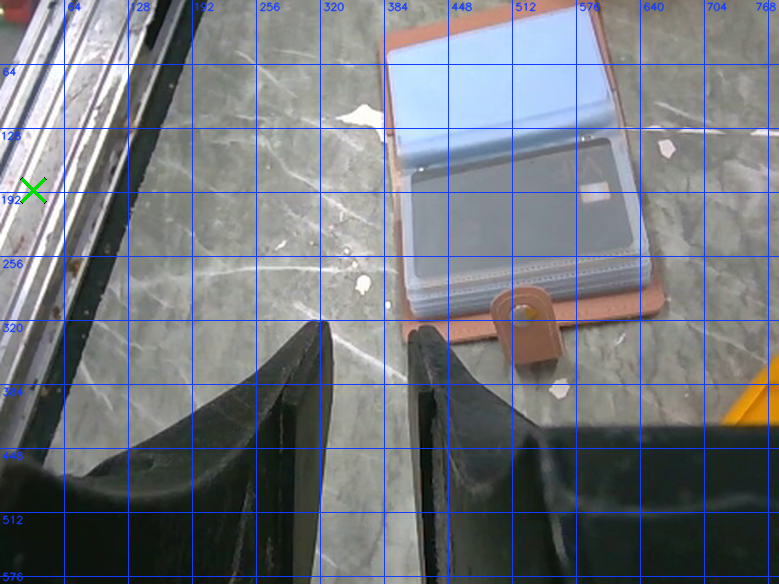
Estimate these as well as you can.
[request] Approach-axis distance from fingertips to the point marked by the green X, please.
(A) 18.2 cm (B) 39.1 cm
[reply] A
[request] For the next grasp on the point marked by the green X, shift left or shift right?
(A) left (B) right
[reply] A
